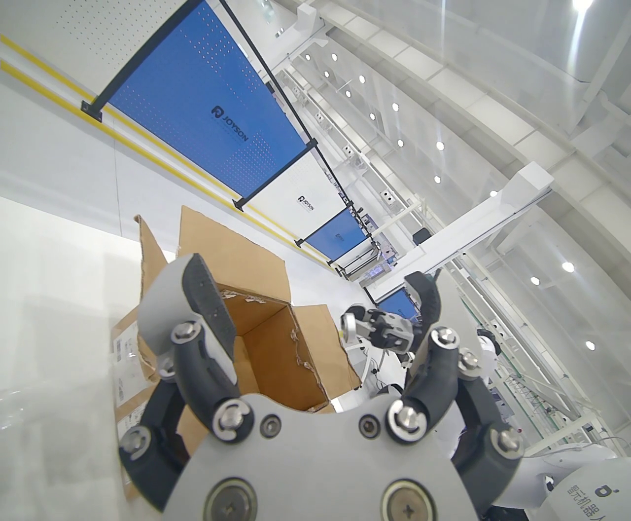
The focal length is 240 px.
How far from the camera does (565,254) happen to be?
577.0 cm

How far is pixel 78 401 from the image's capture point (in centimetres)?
27.5

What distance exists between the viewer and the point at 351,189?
781.3 cm

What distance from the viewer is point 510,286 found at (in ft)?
23.114

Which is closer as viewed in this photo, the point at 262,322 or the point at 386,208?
the point at 262,322

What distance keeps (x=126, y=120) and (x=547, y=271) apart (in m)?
9.381

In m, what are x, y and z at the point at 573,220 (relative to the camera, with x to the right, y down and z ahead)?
(6.200, -1.005, 5.336)

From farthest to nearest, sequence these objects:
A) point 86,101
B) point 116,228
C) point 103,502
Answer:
point 86,101 → point 116,228 → point 103,502

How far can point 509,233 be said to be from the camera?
692.4 cm

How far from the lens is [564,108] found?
4.810 meters

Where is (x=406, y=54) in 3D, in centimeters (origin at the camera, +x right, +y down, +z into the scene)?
(276.1, -670.8, 725.1)

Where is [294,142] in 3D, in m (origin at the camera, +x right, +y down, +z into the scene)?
(-0.273, -1.227, 2.408)

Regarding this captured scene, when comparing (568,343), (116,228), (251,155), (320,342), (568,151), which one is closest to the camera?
(320,342)

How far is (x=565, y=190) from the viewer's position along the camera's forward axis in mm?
4979

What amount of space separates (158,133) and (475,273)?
8.443m

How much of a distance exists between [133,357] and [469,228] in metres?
7.329

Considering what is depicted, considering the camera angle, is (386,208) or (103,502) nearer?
(103,502)

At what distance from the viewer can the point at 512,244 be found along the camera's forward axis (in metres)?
7.058

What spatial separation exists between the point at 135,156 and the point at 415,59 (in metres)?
8.943

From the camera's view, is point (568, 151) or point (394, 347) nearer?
point (394, 347)

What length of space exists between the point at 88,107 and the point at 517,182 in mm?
7424

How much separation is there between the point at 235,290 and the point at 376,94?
9.866 metres

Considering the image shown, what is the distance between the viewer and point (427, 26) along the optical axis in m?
6.454
